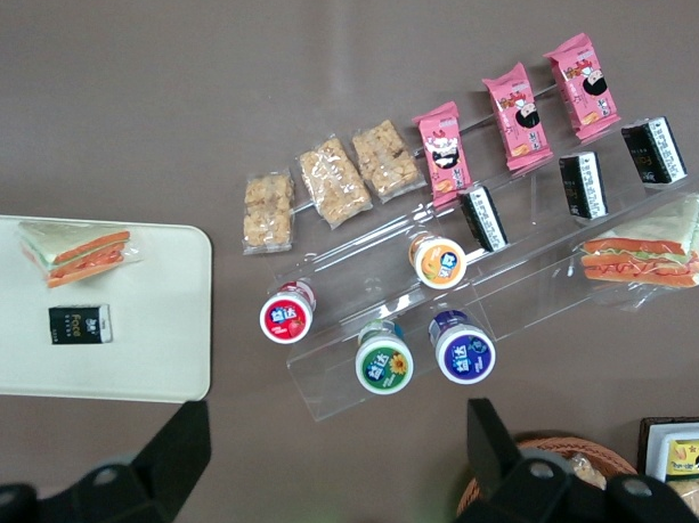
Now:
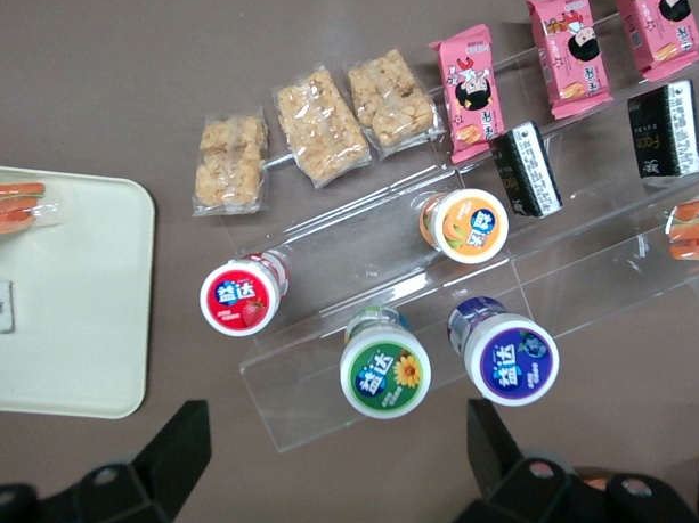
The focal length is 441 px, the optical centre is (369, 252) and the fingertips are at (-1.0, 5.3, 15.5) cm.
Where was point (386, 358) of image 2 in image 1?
[384, 357]
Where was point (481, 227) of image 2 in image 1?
[448, 264]
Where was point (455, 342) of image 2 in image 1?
[433, 342]
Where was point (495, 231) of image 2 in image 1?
[457, 267]
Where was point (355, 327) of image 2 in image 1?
[364, 335]
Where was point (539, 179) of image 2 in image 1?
[490, 226]
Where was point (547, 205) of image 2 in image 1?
[496, 244]
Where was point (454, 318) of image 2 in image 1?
[432, 326]
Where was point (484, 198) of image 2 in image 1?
[448, 245]
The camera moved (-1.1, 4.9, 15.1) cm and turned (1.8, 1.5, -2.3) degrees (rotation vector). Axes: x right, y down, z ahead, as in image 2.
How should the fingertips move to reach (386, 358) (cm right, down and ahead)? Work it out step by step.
In image 1: (384, 357)
Lens distortion: small
Corrected for the turn = (384, 357) rotated by (-1.8, -1.5, 2.3) degrees = (368, 372)
Disparity in x = 368 − 386 = -18 px
Pixels from centre = 368 − 369 = -1 px
Depth = (focal length × move right − pixels from centre × move ahead) / disparity = (441 × (-1.1) − (-1) × 15.1) / (-18) = (-485.1 − (-15.1)) / (-18) = -470 / (-18) = 26.1 cm
Right of the camera = (x − centre x) × depth / focal length = (386 − 369) × 26.1 / 441 = 1.0 cm
Down from the camera = (y − centre y) × depth / focal length = (358 − 252) × 26.1 / 441 = 6.3 cm
Offset = (right, down, depth) − fingertips = (1.0, 6.3, 26.1) − (-1.0, 5.3, 15.5) = (2.0, 1.0, 10.6) cm
Would closing now pinch that exact spot? no
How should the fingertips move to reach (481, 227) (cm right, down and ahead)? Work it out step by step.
In image 1: (448, 264)
Lens distortion: small
Corrected for the turn = (448, 264) rotated by (-1.8, -1.5, 2.3) degrees = (435, 281)
Disparity in y = 281 − 227 = 54 px
Pixels from centre = 281 − 252 = 29 px
Depth = (focal length × move down − pixels from centre × move ahead) / disparity = (441 × 4.9 − 29 × 15.1) / 54 = (2160.9 − 437.9) / 54 = 1723 / 54 = 31.9 cm
Right of the camera = (x − centre x) × depth / focal length = (481 − 369) × 31.9 / 441 = 8.1 cm
Down from the camera = (y − centre y) × depth / focal length = (227 − 252) × 31.9 / 441 = -1.8 cm
Offset = (right, down, depth) − fingertips = (8.1, -1.8, 31.9) − (-1.0, 5.3, 15.5) = (9.1, -7.1, 16.4) cm
Would closing now pinch that exact spot? no
